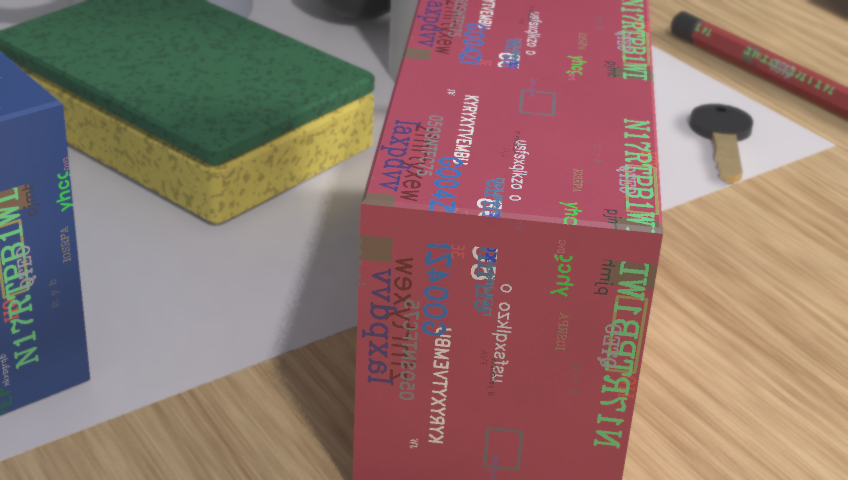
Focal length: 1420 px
Operator: Is pixel (535, 413) more than 70 centimeters from where the picture was taken?
Robot: no
Operator: Farther one, pixel (9, 242) or the key at (723, 135)?
Robot: the key at (723, 135)
Operator: At what distance from the camera does pixel (74, 359) appear (cm)?
Robot: 33.8 centimeters
Operator: Need the camera-distance difference: pixel (803, 77) minus pixel (577, 125). In cm, please.
Robot: 18.3 centimeters
Operator: Estimate the distance from the camera to pixel (563, 267). In cm, please.
Robot: 27.9 centimeters
Operator: How far off is pixel (355, 456) from whoever took this picture (cm)?
Robot: 31.2 centimeters
